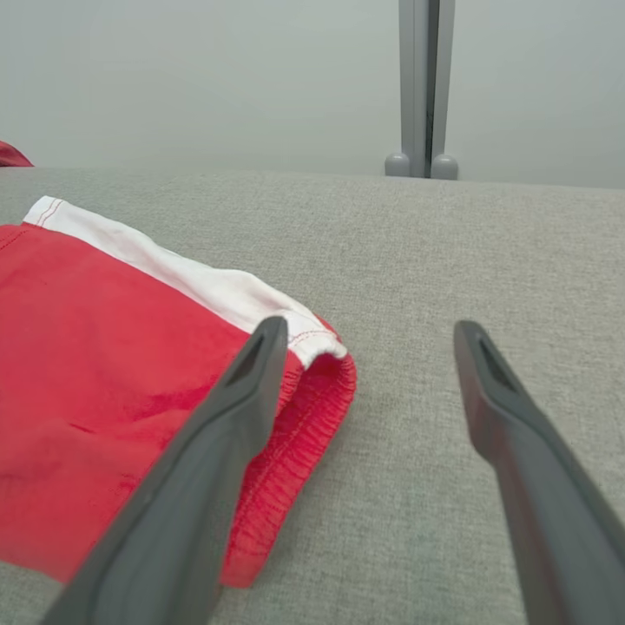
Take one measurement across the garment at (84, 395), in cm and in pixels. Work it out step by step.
Physical size: about 17.6 cm
Opposite edges: (18, 563), (147, 237)
Size in the image = sqrt((147 - 18)^2 + (563 - 237)^2) = 351 px
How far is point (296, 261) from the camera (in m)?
0.275
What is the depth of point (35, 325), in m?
0.226
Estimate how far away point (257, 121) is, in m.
0.643
